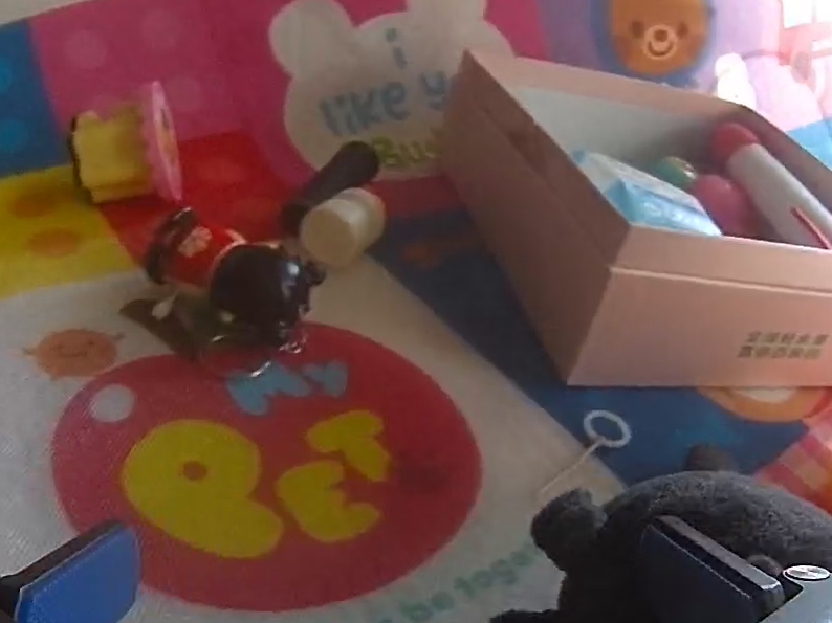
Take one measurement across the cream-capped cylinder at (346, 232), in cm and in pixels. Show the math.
Physical size ≈ 2.6 cm
Opposite edges: (327, 200), (360, 256)
Apparent size = √((360 - 327)² + (256 - 200)²) = 65 px
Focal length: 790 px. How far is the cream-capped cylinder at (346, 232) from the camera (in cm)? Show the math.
Depth = focal length × physical size / apparent size = 790 × 2.6 / 65 = 31.6 cm
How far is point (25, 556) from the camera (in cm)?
18.0
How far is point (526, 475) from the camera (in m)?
0.244
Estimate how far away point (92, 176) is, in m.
0.315
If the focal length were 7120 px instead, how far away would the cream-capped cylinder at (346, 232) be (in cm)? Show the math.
Depth = focal length × physical size / apparent size = 7120 × 2.6 / 65 = 284.8 cm
